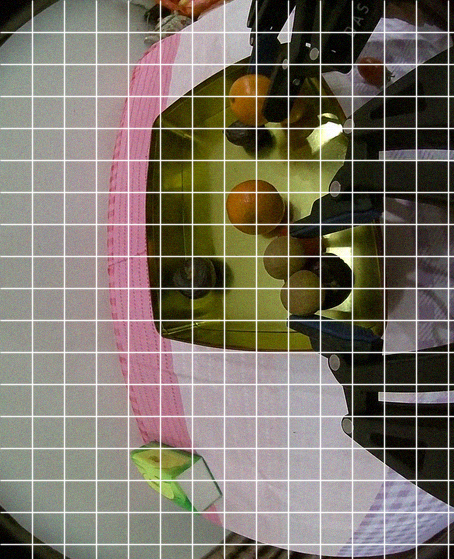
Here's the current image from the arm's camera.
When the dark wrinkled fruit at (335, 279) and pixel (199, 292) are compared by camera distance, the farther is pixel (199, 292).
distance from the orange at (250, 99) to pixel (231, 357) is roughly 21.2 centimetres
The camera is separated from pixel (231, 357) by 19.8 centimetres.
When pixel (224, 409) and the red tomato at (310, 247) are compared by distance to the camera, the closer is the red tomato at (310, 247).
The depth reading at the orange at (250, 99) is 10.9 centimetres.
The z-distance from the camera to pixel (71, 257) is 29.4 centimetres.
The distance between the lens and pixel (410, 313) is 10.8 centimetres.
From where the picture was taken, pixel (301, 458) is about 15.3 centimetres away.
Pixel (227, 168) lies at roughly 19.3 centimetres from the camera.
